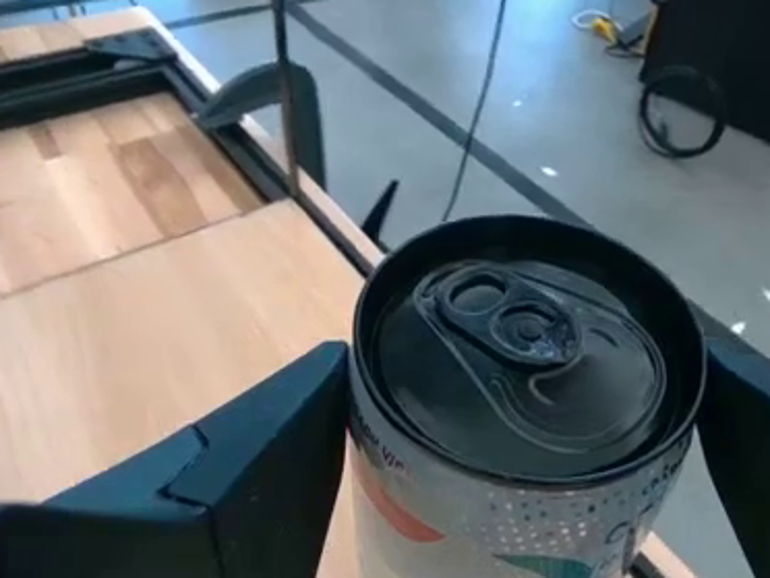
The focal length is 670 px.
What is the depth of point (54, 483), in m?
0.25
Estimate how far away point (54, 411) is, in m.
0.28
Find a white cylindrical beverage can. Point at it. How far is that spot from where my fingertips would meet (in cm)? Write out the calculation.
Where the fingertips would meet: pixel (531, 364), depth ~ 10.9 cm
White cylindrical beverage can: pixel (528, 369), depth ~ 9.9 cm
Ahead = object depth - fingertip depth = 9.9 - 10.9 = -1.0 cm
Right of the fingertips ~ -0.1 cm
Down from the fingertips ~ -0.1 cm
Total distance = sqrt(ahead**2 + right**2 + down**2) = sqrt((-1.0)**2 + (-0.1)**2 + (-0.1)**2) = 1.0 cm
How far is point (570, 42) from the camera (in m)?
2.76
